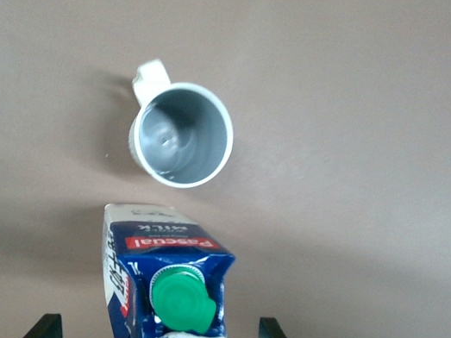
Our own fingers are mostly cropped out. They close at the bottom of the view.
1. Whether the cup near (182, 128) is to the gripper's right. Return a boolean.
True
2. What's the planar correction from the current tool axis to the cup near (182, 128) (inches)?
The gripper should go 0.4 in right and 5.2 in up.
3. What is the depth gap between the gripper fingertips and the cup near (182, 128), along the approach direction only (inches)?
Roughly 8.3 in ahead of the tips.
